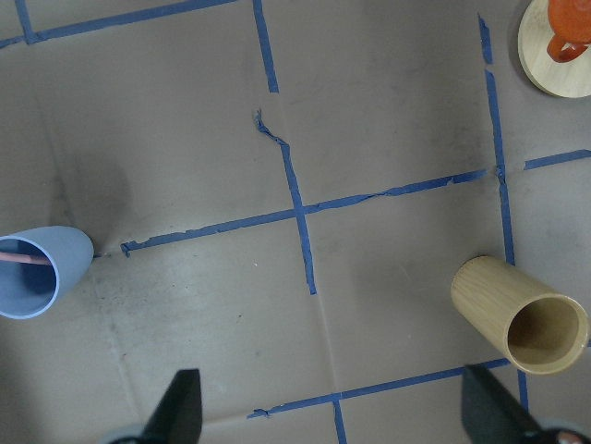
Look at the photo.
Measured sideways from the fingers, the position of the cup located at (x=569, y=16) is 8.0 inches right.
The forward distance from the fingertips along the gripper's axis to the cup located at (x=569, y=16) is 7.6 inches.
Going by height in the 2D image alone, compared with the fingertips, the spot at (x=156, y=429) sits lower.
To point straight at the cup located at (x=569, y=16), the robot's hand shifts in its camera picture up.
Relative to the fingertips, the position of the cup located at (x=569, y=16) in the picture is higher.
